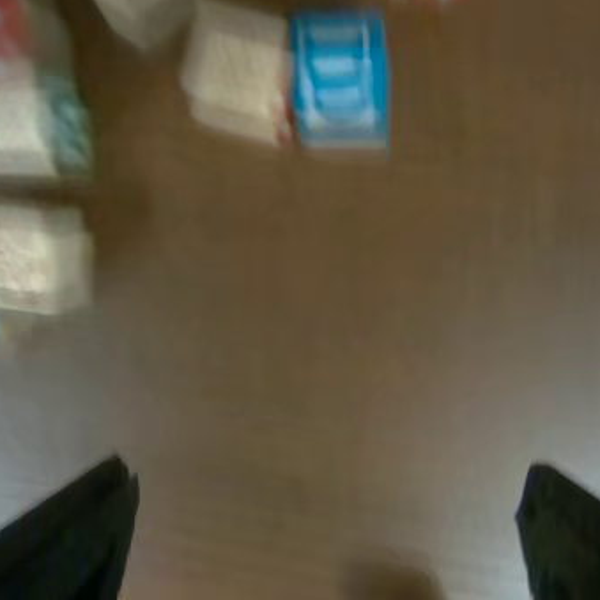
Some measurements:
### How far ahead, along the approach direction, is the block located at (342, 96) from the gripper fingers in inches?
4.9 inches.

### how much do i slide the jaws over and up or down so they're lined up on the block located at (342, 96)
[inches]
Right: 0.2 inches, up: 1.9 inches.

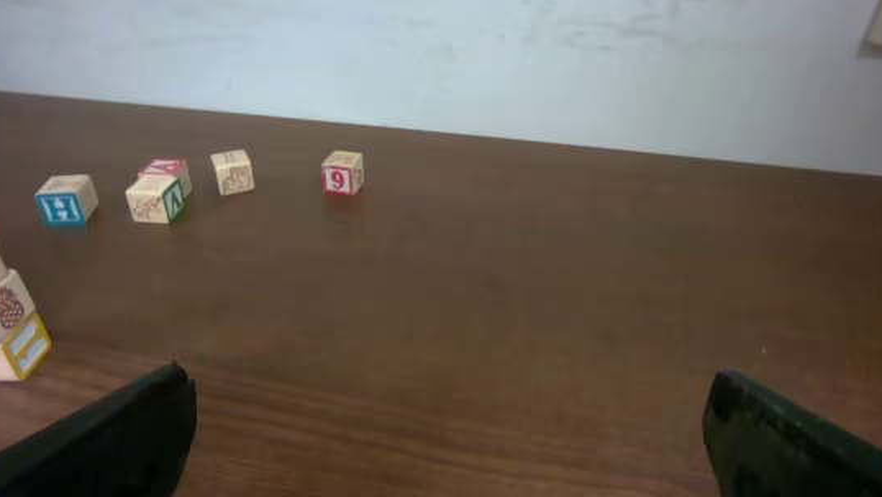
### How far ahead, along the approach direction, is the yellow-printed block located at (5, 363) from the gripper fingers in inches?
6.0 inches.

